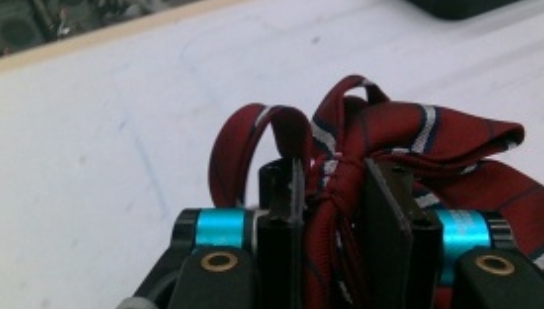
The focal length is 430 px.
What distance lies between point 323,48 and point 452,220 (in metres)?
0.251

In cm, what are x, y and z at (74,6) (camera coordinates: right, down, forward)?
(-65.1, -48.5, 146.6)

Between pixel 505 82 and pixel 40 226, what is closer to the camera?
pixel 40 226

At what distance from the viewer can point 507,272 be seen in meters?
0.065

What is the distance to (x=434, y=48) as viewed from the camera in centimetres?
30.0

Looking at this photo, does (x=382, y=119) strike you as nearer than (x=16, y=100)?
Yes

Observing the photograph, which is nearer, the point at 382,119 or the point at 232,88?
the point at 382,119

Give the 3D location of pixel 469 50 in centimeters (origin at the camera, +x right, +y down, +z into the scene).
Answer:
(13.7, -7.2, 29.4)

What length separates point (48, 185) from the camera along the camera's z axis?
0.792 ft

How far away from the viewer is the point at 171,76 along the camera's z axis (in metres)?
0.309

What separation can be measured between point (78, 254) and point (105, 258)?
0.015 metres

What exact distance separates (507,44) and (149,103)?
9.77 inches

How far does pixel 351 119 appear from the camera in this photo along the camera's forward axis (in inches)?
5.77

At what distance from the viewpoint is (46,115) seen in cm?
29.1

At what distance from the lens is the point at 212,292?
0.063 m

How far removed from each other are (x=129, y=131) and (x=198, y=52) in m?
0.093

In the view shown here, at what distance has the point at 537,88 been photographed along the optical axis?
25.7 cm
